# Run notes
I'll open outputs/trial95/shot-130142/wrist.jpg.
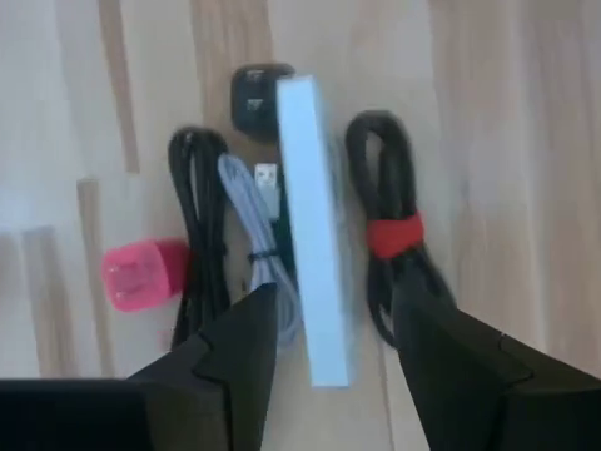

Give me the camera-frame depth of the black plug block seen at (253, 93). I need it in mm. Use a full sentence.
The black plug block seen at (253, 93) sits 199 mm from the camera.

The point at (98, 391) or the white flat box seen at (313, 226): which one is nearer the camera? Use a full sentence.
Comparing the point at (98, 391) and the white flat box seen at (313, 226), the smaller distance from the camera belongs to the point at (98, 391).

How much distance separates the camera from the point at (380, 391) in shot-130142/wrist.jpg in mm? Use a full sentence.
From the lens, the point at (380, 391) in shot-130142/wrist.jpg is about 234 mm away.

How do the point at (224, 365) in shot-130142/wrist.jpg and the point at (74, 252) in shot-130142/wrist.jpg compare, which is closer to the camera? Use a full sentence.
The nearer to the camera, of the point at (224, 365) in shot-130142/wrist.jpg and the point at (74, 252) in shot-130142/wrist.jpg, is the point at (224, 365) in shot-130142/wrist.jpg.

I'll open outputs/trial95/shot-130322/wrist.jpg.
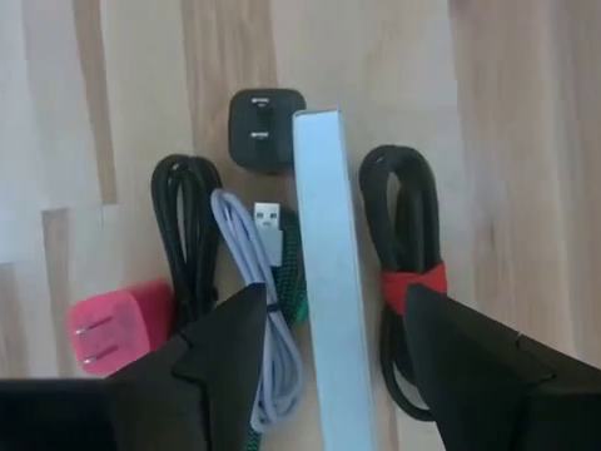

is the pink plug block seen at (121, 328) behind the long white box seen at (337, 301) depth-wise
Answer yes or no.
yes

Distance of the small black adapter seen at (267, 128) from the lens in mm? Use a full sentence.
The estimated depth of the small black adapter seen at (267, 128) from the camera is 168 mm.

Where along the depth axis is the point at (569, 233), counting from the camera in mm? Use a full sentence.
The range from the camera to the point at (569, 233) is 196 mm.

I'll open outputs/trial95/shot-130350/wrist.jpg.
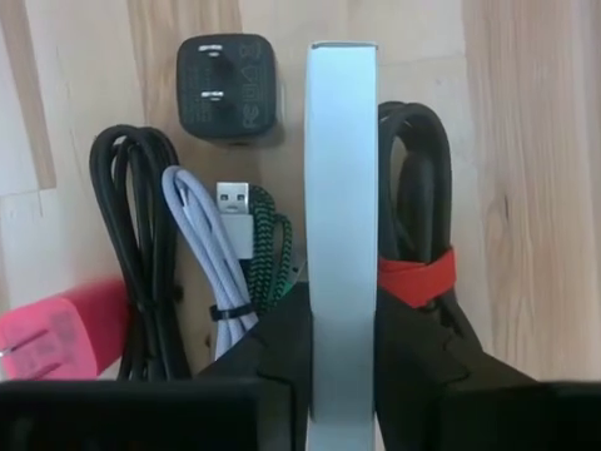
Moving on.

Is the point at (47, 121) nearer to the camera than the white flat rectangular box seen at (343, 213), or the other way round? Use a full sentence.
Looking at the white flat rectangular box seen at (343, 213) and the point at (47, 121), what sits nearer the lens is the white flat rectangular box seen at (343, 213).

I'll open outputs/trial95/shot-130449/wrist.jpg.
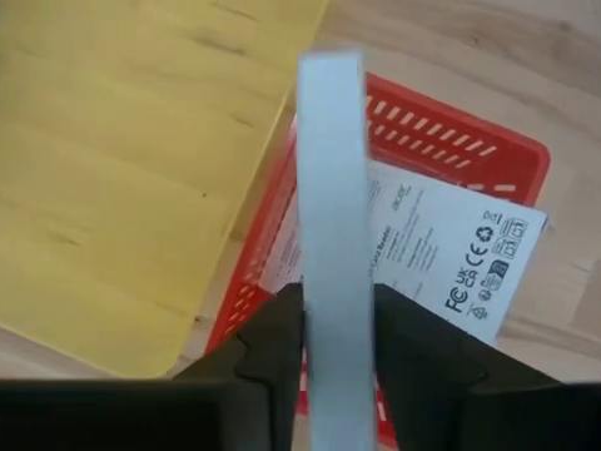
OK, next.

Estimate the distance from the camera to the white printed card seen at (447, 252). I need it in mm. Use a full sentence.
The white printed card seen at (447, 252) has a depth from the camera of 179 mm.

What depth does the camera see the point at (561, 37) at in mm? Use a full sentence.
In camera coordinates, the point at (561, 37) has a depth of 236 mm.

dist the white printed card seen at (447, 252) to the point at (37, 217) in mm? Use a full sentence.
In the real scene, the white printed card seen at (447, 252) and the point at (37, 217) are separated by 227 mm, point to point.

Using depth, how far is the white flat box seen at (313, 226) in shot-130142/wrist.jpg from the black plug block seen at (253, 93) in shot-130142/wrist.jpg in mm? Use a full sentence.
distance from the white flat box seen at (313, 226) in shot-130142/wrist.jpg to the black plug block seen at (253, 93) in shot-130142/wrist.jpg is roughly 85 mm

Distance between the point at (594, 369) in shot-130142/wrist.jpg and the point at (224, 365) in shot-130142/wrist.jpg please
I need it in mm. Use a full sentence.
The segment joining the point at (594, 369) in shot-130142/wrist.jpg and the point at (224, 365) in shot-130142/wrist.jpg has a length of 237 mm.

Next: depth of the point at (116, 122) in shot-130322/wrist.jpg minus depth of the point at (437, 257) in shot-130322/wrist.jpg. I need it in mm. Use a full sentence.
Depth-wise, the point at (116, 122) in shot-130322/wrist.jpg exceeds the point at (437, 257) in shot-130322/wrist.jpg by 36 mm.

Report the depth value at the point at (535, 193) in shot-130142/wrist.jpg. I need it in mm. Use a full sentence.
The scene depth at the point at (535, 193) in shot-130142/wrist.jpg is 220 mm.

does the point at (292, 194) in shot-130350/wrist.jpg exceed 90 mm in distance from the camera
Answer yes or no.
yes

